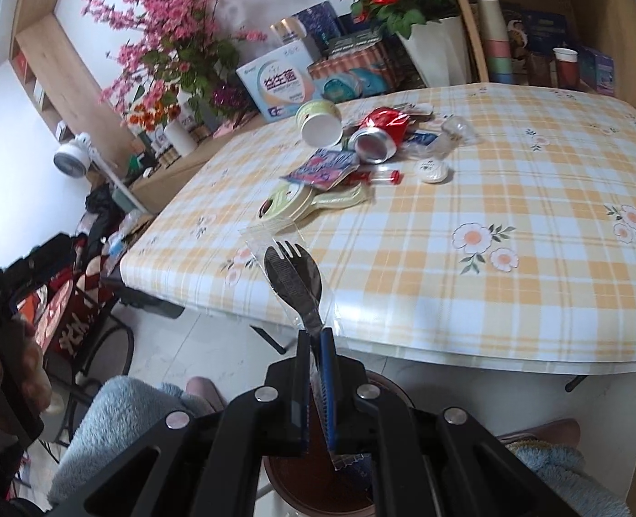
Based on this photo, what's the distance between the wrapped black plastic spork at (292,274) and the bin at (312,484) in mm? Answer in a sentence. The distance of the wrapped black plastic spork at (292,274) from the bin at (312,484) is about 510 mm.
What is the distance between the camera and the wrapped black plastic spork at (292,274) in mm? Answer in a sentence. The distance from the camera to the wrapped black plastic spork at (292,274) is 136 mm.
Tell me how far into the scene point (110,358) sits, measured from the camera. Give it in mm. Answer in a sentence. The z-distance from the camera to point (110,358) is 1197 mm.
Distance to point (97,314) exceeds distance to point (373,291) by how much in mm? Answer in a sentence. The camera's distance to point (97,314) is greater than its distance to point (373,291) by 1172 mm.
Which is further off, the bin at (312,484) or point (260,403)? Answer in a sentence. Between the bin at (312,484) and point (260,403), the more distant from the lens is the bin at (312,484).
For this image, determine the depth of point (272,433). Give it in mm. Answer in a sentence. The distance between the camera and point (272,433) comes out to 65 mm.
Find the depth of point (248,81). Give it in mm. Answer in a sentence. Point (248,81) is at a depth of 795 mm.
